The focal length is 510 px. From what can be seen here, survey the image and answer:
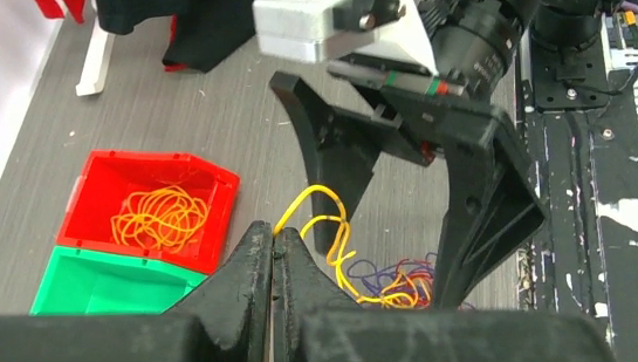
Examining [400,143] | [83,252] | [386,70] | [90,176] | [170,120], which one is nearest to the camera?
[386,70]

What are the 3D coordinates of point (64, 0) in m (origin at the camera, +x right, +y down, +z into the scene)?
(-0.354, -0.251, 0.671)

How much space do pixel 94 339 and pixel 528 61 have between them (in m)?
0.623

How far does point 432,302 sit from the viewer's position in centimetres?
26.5

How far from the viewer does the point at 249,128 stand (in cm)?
64.3

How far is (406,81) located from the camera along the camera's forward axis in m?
0.232

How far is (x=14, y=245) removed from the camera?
2.164 ft

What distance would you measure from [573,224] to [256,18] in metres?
0.415

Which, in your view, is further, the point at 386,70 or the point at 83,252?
the point at 83,252

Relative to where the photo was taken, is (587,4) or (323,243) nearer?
(323,243)

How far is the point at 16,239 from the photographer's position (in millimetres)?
662

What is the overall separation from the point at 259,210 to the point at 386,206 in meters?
0.148

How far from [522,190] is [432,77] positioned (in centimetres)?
7.1

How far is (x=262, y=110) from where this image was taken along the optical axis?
2.131 feet

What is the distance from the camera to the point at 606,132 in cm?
53.2

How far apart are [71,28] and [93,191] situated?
374mm

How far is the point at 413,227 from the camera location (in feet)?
1.781

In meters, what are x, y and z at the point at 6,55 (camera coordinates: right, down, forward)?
(-0.491, -0.197, 0.749)

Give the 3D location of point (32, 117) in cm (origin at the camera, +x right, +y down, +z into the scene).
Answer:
(-44.7, -9.8, 74.9)

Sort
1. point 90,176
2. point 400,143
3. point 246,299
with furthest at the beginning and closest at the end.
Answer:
1. point 90,176
2. point 400,143
3. point 246,299

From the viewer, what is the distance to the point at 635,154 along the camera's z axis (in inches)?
20.38

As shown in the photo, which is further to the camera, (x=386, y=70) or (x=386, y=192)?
(x=386, y=192)

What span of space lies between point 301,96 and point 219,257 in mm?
348
